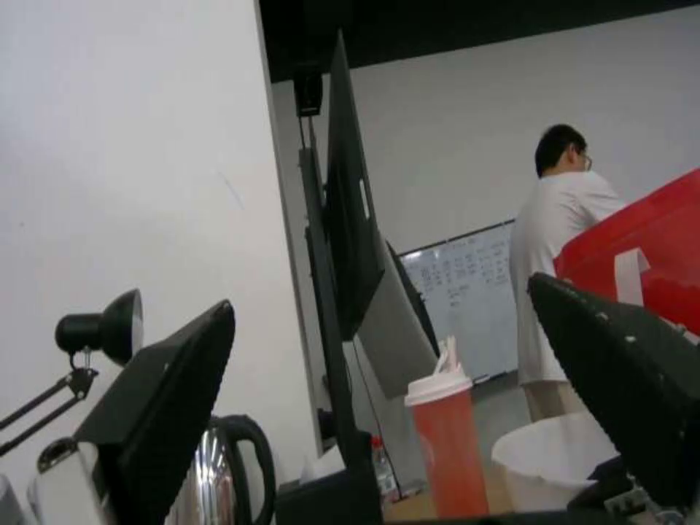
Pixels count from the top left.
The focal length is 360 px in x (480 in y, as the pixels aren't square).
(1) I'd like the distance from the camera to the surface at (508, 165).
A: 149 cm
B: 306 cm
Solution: B
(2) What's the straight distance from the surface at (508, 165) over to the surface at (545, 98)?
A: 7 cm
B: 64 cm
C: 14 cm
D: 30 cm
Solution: B
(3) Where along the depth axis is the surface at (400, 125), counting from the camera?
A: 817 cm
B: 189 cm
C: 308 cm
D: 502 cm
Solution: C
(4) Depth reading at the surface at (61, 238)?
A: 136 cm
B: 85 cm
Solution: B
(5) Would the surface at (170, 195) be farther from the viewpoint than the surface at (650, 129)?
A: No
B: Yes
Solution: A
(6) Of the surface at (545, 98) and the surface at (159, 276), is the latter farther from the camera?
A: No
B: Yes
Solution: A
